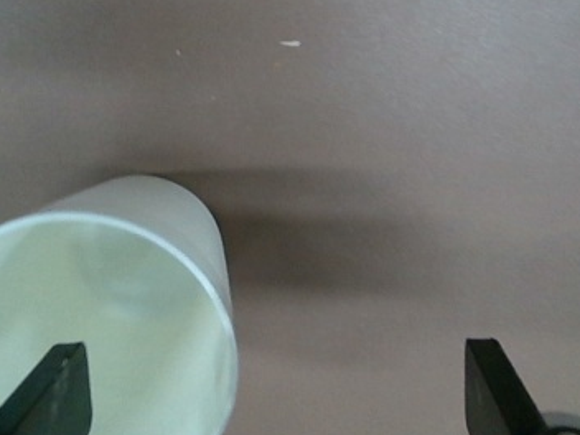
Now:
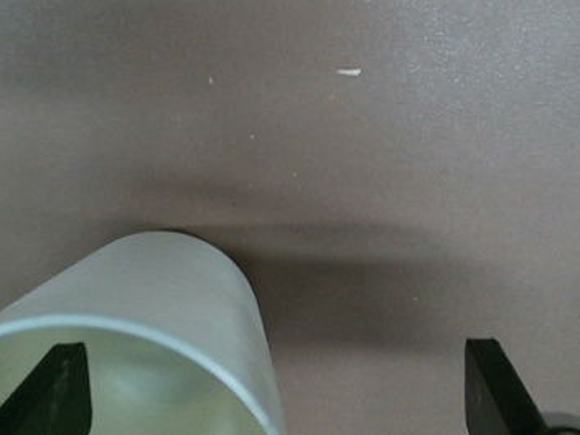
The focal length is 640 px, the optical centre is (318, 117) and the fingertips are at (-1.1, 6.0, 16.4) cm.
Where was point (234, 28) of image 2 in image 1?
[196, 10]
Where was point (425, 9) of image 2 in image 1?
out of view
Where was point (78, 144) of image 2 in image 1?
[70, 105]
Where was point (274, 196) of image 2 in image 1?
[233, 146]
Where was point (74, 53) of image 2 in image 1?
[67, 32]
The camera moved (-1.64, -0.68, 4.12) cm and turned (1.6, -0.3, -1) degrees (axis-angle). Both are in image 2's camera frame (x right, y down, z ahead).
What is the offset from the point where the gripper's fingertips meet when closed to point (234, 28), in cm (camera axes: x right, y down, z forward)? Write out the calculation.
In image 1: (196, 10)
Lens distortion: small
With the camera's turn undone = (196, 10) rotated by (-1.6, 0.3, 1) degrees = (202, 26)
Shift in x = 202 - 234 = -32 px
Pixels from centre = 202 - 318 = -116 px
Depth = (focal length * move right - pixels from centre * move ahead) / shift = (640 * (-1.64) - (-116) * 4.12) / (-32) = (-1049.6 - (-477.92)) / (-32) = -571.68 / (-32) = 17.9 cm
Right of the camera = (x - centre x) * depth / focal length = (234 - 318) * 17.9 / 640 = -2.3 cm
Down from the camera = (y - centre y) * depth / focal length = (28 - 117) * 17.9 / 640 = -2.5 cm
Offset = (right, down, depth) - fingertips = (-2.3, -2.5, 17.9) - (-1.1, 6.0, 16.4) = (-1.2, -8.5, 1.5) cm
Would the fingertips close on that exact spot? no
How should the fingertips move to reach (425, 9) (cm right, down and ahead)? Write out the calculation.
In image 1: out of view, so can't triangulate
Depth by eye: about 17.8 cm
Right of the camera = (x - centre x) * depth / focal length = (425 - 318) * 17.8 / 640 = 3.0 cm
Down from the camera = (y - centre y) * depth / focal length = (9 - 117) * 17.8 / 640 = -3.0 cm
Offset = (right, down, depth) - fingertips = (3.0, -3.0, 17.8) - (-1.1, 6.0, 16.4) = (4.1, -9.0, 1.4) cm
Would the fingertips close on that exact spot? no
